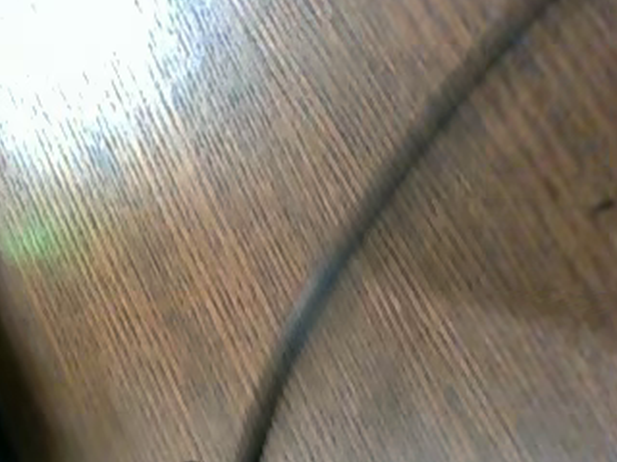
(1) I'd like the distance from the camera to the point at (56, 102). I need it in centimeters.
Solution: 15.7 cm
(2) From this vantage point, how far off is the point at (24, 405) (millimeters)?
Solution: 166 mm
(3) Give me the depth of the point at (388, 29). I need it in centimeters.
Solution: 12.5 cm
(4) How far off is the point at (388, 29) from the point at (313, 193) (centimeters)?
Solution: 3.5 cm
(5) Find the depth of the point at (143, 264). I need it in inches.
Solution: 5.9 in
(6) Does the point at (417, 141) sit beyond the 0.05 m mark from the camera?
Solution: yes
